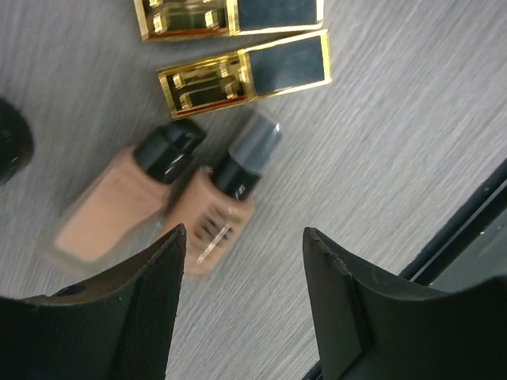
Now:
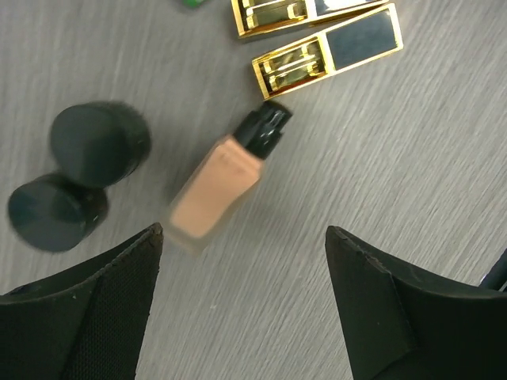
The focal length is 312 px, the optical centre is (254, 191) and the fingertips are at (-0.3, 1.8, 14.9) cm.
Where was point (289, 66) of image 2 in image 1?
[204, 84]
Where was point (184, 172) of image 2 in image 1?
[79, 182]
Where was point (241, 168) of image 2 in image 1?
[141, 195]
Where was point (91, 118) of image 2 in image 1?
out of view
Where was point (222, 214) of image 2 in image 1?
[120, 239]
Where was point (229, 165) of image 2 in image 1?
[126, 191]
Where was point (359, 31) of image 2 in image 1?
[286, 56]
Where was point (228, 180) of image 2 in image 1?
[125, 206]
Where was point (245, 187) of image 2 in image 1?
[147, 214]
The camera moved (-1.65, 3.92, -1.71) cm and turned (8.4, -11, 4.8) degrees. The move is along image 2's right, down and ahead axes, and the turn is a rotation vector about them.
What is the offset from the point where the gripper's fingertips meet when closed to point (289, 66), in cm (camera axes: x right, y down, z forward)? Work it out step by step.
Match in image 1: (204, 84)
Lens distortion: small
With the camera's turn undone = (204, 84) rotated by (-8.4, 11, -4.8) degrees = (259, 136)
Parallax in y = 136 - 66 = 70 px
Pixels from centre = 136 - 191 = -55 px
Depth = (focal length * move down - pixels from centre * move ahead) / parallax = (312 * 3.92 - (-55) * (-1.71)) / 70 = (1223.04 - 94.05) / 70 = 1128.99 / 70 = 16.1 cm
Right of the camera = (x - centre x) * depth / focal length = (289 - 254) * 16.1 / 312 = 1.8 cm
Down from the camera = (y - centre y) * depth / focal length = (66 - 191) * 16.1 / 312 = -6.5 cm
From the fingertips = (right, down, depth) - fingertips = (1.8, -6.5, 16.1) - (-0.3, 1.8, 14.9) = (2.1, -8.3, 1.2) cm
Would closing now pinch that exact spot? no
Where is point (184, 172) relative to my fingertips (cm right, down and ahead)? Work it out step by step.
Match in image 1: (79, 182)
Lens distortion: small
With the camera's turn undone = (79, 182) rotated by (-8.4, 11, -4.8) degrees = (151, 238)
Parallax in y = 238 - 172 = 66 px
Pixels from centre = 238 - 191 = 47 px
Depth = (focal length * move down - pixels from centre * move ahead) / parallax = (312 * 3.92 - 47 * (-1.71)) / 66 = (1223.04 - (-80.37)) / 66 = 1303.41 / 66 = 19.7 cm
Right of the camera = (x - centre x) * depth / focal length = (184 - 254) * 19.7 / 312 = -4.4 cm
Down from the camera = (y - centre y) * depth / focal length = (172 - 191) * 19.7 / 312 = -1.2 cm
From the fingertips = (right, down, depth) - fingertips = (-4.4, -1.2, 19.7) - (-0.3, 1.8, 14.9) = (-4.1, -3.0, 4.8) cm
Would closing now pinch that exact spot? no
